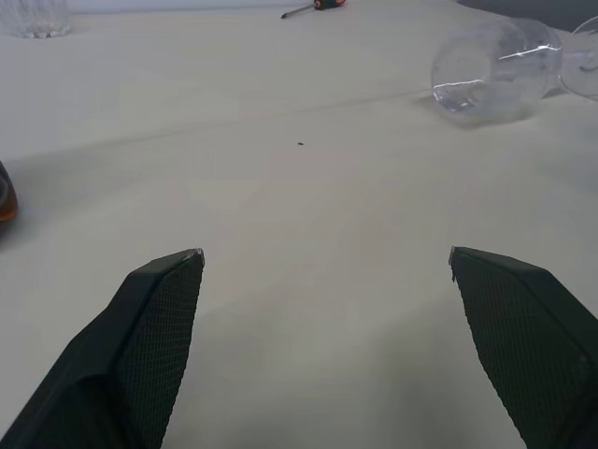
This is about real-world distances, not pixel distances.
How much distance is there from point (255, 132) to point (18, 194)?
142mm

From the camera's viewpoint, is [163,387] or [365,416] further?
[365,416]

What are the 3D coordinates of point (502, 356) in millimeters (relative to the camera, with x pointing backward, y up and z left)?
(-77, -27, -43)

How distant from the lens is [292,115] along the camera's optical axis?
0.280 metres

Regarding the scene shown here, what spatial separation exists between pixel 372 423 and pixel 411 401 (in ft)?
0.044

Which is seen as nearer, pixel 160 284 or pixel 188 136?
pixel 160 284

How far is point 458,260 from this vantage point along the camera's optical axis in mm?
98

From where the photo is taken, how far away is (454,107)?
298mm

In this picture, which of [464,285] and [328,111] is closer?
[464,285]

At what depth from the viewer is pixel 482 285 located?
86 millimetres

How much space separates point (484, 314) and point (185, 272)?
70mm

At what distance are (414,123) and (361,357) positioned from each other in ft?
0.699

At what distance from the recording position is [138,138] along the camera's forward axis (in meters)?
0.240

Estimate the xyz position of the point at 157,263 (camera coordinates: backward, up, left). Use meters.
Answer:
(-0.085, -0.008, 0.032)

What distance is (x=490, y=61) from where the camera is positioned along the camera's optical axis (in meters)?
0.263

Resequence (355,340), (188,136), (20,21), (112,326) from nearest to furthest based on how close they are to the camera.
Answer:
(112,326) → (355,340) → (188,136) → (20,21)

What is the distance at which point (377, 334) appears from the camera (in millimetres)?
132

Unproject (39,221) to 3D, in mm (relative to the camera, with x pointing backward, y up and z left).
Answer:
(-175, 3, 124)

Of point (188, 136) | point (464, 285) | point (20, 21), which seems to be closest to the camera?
point (464, 285)

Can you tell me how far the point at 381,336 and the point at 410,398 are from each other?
0.95 inches

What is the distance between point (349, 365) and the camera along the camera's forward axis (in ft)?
0.406

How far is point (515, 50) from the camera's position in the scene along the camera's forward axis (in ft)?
0.868
